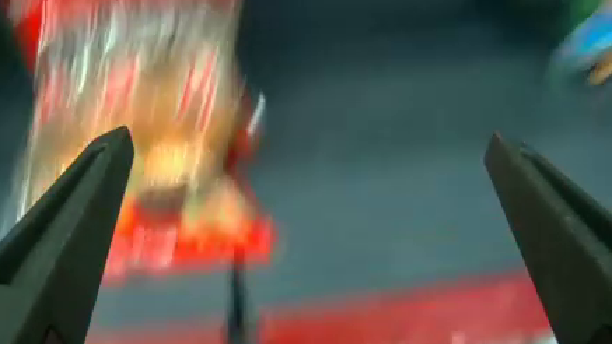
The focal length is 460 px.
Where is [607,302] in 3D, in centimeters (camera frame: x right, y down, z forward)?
(5.3, 2.3, 8.5)

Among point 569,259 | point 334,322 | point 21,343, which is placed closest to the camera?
point 21,343

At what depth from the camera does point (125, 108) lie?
0.290 m

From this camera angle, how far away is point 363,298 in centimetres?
25.8

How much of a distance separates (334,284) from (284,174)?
0.112 metres

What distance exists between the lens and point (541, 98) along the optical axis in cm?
42.9

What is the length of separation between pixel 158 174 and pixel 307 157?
13.0 centimetres

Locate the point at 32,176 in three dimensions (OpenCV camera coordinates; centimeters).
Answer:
(-17.8, 0.3, 28.9)

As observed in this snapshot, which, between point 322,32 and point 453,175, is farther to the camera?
point 322,32

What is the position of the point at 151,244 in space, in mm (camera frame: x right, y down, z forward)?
(-95, 44, 277)

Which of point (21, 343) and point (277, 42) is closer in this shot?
point (21, 343)

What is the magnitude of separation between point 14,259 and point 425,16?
466mm

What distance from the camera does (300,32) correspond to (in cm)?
45.4

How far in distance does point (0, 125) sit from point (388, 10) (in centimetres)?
39.0

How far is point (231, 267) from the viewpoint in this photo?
0.277m

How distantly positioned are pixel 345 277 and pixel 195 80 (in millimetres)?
163

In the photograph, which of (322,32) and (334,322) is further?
(322,32)

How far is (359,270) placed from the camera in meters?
0.272

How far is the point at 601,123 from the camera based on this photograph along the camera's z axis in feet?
1.291

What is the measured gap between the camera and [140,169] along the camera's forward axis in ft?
0.900

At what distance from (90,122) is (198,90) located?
72mm

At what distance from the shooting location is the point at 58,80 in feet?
0.980

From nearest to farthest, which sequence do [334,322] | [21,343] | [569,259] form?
1. [21,343]
2. [569,259]
3. [334,322]
